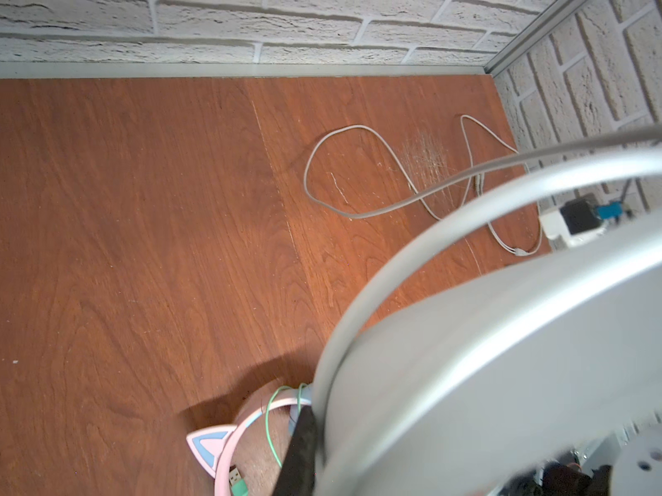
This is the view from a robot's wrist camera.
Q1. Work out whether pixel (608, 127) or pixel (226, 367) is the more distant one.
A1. pixel (608, 127)

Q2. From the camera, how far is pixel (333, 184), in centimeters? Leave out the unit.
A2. 45.0

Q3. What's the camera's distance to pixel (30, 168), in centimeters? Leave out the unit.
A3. 29.9

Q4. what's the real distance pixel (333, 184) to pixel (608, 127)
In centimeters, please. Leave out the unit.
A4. 56.5

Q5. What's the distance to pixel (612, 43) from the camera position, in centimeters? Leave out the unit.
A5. 53.6

